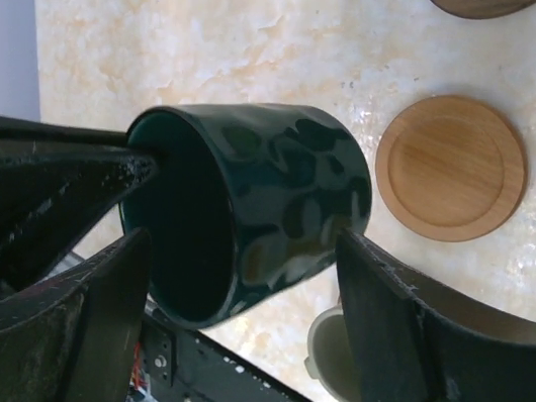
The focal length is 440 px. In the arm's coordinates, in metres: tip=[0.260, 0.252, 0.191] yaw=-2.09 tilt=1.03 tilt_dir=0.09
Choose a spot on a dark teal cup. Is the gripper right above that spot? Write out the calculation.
Dark teal cup: at (253, 197)
Spot straight below the gripper: (243, 234)
Offset right in the image ≈ 0.004 m
Offset up in the image ≈ 0.013 m
Image right, in the arm's axes = (cos(yaw), sin(yaw)) = (cos(-2.09), sin(-2.09)) = (-0.496, -0.868)
Image up, in the arm's axes = (-sin(yaw), cos(yaw)) = (0.868, -0.496)
Move = offset right × image right + offset up × image up = 0.004 × (-0.496, -0.868) + 0.013 × (0.868, -0.496) = (0.009, -0.010) m
Goal = tip + move = (0.260, 0.252) + (0.009, -0.010) = (0.269, 0.242) m
Distance to move = √(0.009² + (-0.010)²) = 0.013 m
Lined up (within 0.02 m)? 0.013 < 0.02, so yes
